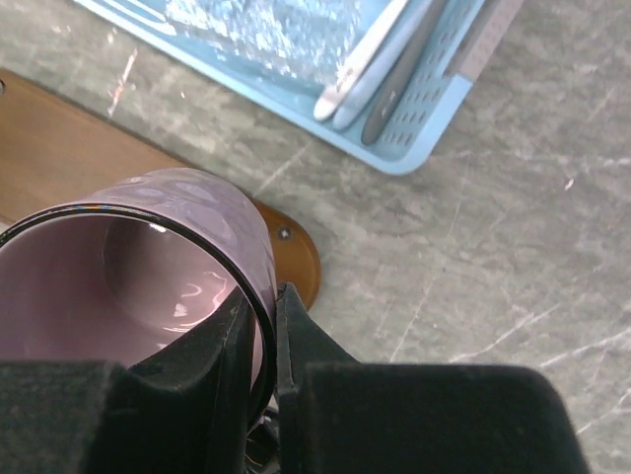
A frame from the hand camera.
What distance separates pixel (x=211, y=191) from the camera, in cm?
That's 15.7 cm.
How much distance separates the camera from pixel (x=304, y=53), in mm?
303 mm from the camera.
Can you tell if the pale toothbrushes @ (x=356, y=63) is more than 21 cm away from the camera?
yes
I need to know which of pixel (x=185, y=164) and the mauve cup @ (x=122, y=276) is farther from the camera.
That would be pixel (x=185, y=164).
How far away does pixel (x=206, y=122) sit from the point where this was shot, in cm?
About 31.3 cm from the camera.
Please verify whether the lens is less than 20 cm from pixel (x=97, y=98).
no
